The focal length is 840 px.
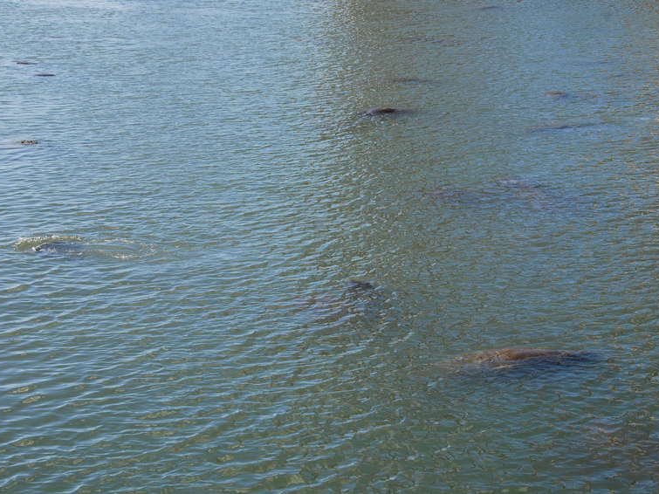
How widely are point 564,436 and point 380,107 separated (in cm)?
2016

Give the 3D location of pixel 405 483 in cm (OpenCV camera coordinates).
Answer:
(104, 324, 1161)

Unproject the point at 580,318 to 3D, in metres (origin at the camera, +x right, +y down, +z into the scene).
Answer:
(4.79, 1.36, 16.22)

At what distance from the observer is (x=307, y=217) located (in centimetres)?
2157

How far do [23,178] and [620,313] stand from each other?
16485 millimetres

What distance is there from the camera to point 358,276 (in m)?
18.2

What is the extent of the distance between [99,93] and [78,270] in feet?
52.5

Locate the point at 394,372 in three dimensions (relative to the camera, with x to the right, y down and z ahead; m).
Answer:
(1.12, 2.14, 14.43)

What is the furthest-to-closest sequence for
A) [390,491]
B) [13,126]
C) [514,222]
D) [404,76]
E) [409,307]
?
1. [404,76]
2. [13,126]
3. [514,222]
4. [409,307]
5. [390,491]

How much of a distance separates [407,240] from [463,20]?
103 ft

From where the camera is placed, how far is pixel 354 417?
13169 millimetres

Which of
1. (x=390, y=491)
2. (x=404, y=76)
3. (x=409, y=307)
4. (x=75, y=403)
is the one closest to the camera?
(x=390, y=491)

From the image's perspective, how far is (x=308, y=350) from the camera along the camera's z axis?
1519 cm

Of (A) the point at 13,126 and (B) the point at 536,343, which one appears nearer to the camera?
(B) the point at 536,343

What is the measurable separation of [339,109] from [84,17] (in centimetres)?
2483

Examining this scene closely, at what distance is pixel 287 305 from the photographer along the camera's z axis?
16.9 meters

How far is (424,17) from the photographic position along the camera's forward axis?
49814 millimetres

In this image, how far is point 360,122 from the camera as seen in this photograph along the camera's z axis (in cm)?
2945

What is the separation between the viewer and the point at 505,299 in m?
17.1

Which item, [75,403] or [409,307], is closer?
[75,403]

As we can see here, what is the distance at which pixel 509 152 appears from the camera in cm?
2584

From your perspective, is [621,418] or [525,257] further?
[525,257]

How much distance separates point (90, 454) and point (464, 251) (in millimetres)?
10131
